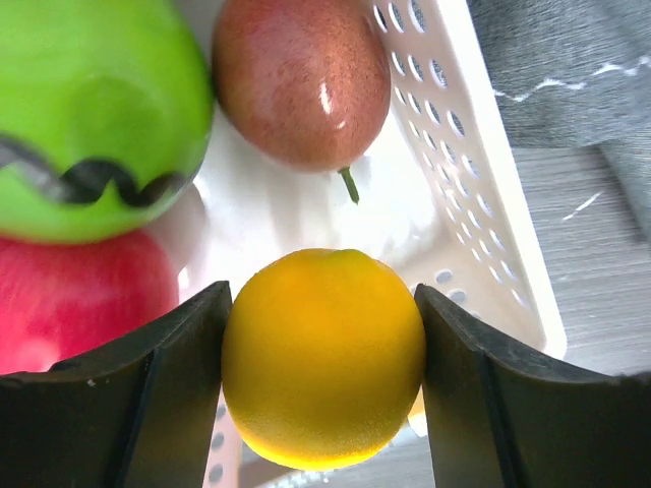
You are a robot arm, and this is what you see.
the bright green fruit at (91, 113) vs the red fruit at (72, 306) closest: the bright green fruit
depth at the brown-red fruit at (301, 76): 11.1 centimetres
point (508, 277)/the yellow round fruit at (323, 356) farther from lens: point (508, 277)
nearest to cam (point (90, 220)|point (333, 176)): point (90, 220)
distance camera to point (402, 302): 11.5 centimetres
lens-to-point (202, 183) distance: 17.9 centimetres
